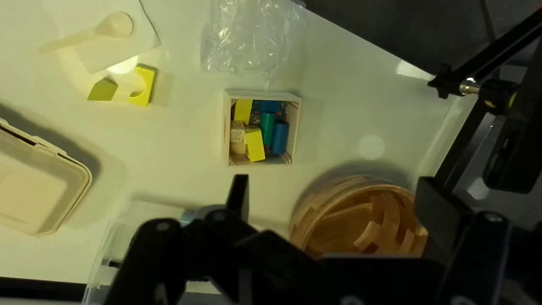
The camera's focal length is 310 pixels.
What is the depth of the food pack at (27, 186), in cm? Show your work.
True size ≈ 14.2 cm
Opposite edges: (7, 226), (50, 142)
Apparent size = √((50 − 7)² + (226 − 142)²) = 94 px
Distance from the camera = focal length × true size / apparent size = 310 × 14.2 / 94 = 46.8 cm
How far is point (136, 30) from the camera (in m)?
0.500
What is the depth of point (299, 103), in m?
0.578
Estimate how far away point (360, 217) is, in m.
0.774
